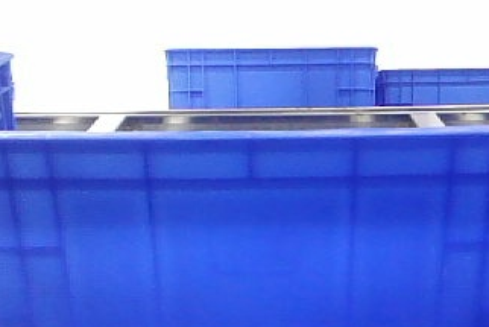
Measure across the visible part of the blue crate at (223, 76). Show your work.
True span ≈ 40.0 cm
Opposite edges: (169, 79), (374, 77)
Span in pixels = √((374 − 169)² + (79 − 77)²) = 205 px
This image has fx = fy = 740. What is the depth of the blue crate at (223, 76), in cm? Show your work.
Depth = focal length × true span / span in pixels = 740 × 40.0 / 205 = 144.4 cm
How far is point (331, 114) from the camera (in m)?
1.13
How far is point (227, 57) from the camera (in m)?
1.45
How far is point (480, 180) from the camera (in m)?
0.49
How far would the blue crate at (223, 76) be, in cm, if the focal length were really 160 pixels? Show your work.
Depth = focal length × true span / span in pixels = 160 × 40.0 / 205 = 31.2 cm
